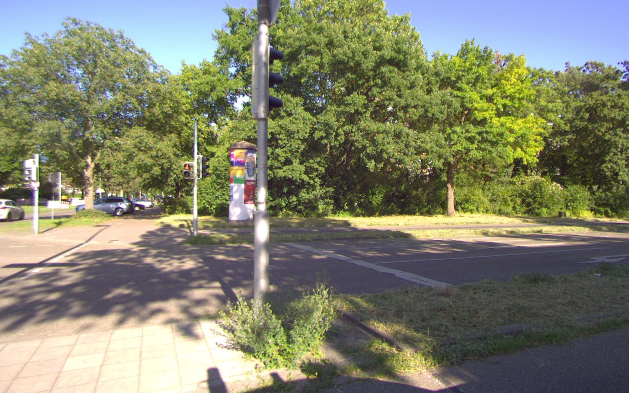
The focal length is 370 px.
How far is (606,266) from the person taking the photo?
25.0 feet

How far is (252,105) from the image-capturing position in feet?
12.9

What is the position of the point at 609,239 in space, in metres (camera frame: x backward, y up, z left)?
(-14.64, -1.64, -11.58)

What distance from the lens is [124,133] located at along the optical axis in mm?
20416

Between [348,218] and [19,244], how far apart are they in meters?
15.2

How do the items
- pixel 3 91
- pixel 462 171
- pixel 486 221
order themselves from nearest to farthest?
pixel 3 91, pixel 486 221, pixel 462 171

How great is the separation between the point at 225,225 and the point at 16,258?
999cm

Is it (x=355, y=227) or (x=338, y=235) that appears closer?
(x=338, y=235)

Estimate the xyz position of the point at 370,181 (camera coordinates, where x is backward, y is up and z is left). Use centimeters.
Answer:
(-3286, 127, -500)

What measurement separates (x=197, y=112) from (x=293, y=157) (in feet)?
32.2

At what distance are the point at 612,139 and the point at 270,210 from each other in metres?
32.7

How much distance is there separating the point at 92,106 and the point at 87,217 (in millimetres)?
6156

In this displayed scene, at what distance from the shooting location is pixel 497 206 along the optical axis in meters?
36.3

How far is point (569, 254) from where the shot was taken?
10.2 m

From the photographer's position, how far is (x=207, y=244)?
492 inches

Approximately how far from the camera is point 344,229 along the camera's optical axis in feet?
58.3

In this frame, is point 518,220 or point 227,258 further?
point 518,220

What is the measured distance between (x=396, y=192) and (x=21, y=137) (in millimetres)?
27923

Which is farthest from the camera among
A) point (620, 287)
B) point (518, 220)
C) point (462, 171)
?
point (462, 171)

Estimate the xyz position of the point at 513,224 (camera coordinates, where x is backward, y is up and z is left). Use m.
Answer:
(-21.70, -1.57, -11.63)

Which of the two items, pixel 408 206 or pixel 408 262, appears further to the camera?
pixel 408 206

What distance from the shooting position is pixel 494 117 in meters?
24.8

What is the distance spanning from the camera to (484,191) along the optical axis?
39809 millimetres
